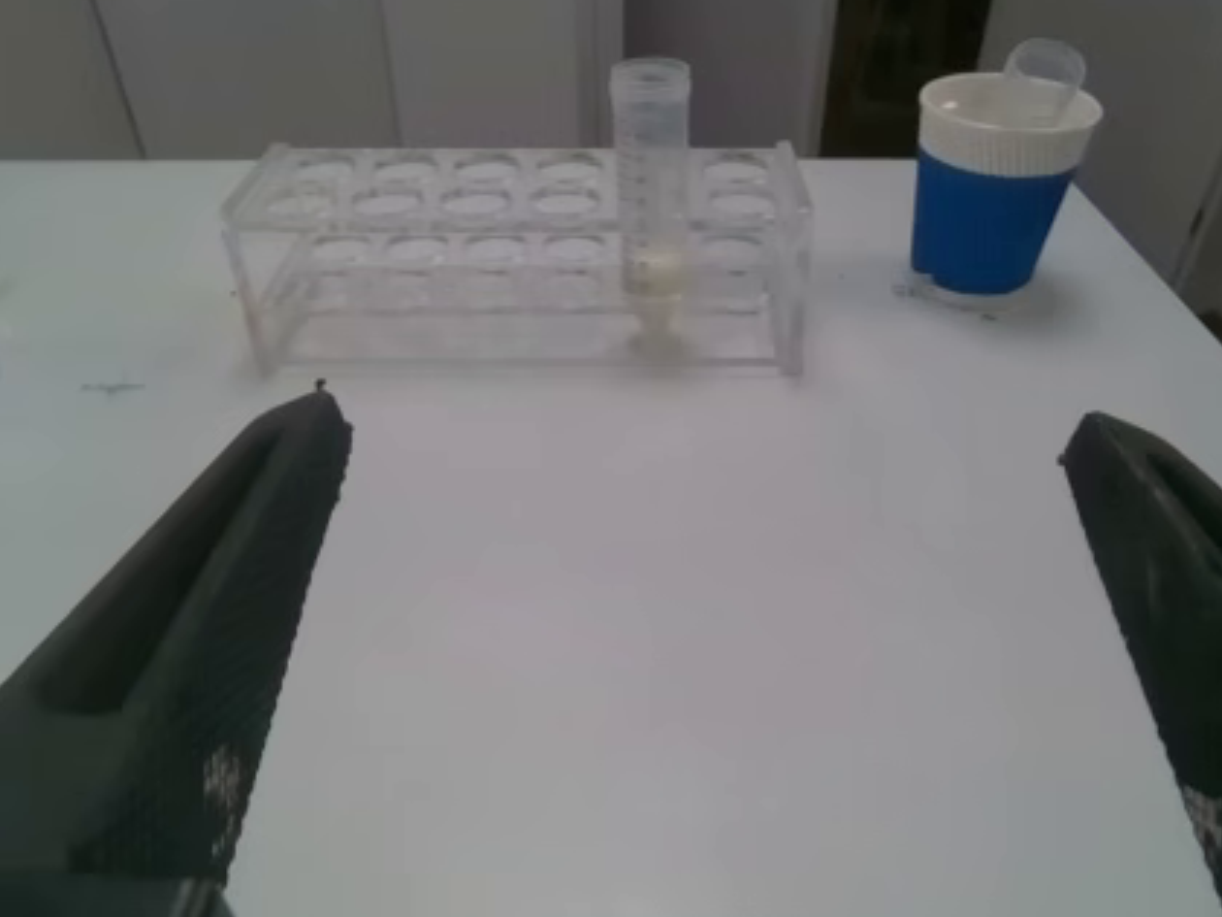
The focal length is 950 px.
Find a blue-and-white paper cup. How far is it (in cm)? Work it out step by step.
Location: (993, 170)
Endpoints: (919, 174), (1061, 203)
Apparent size = sqrt((1061 - 919)^2 + (203 - 174)^2) = 145 px
Actual size ≈ 6.4 cm
Depth = focal length * actual size / apparent size = 950 * 6.4 / 145 = 41.9 cm
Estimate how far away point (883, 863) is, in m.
0.240
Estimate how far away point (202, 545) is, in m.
0.094
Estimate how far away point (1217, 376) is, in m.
0.409
